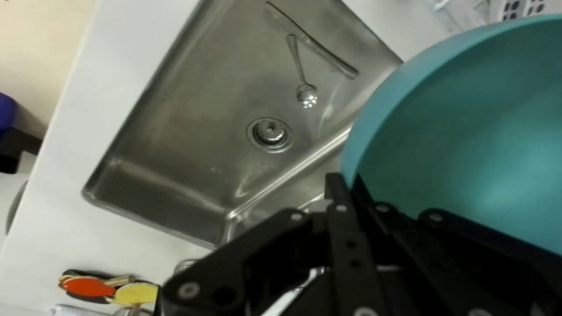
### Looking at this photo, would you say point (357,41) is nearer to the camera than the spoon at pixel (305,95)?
Yep.

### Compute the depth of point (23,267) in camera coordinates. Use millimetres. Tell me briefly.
Along the camera's viewing axis, point (23,267) is 1045 millimetres out.

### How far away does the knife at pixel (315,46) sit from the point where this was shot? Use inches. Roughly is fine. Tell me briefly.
The depth of the knife at pixel (315,46) is 23 inches.

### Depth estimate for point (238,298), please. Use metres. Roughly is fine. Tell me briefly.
From the viewpoint of this photo, point (238,298) is 0.09 metres away.

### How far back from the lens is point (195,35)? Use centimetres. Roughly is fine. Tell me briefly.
From the lens, point (195,35) is about 55 centimetres away.

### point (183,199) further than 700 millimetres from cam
Yep.

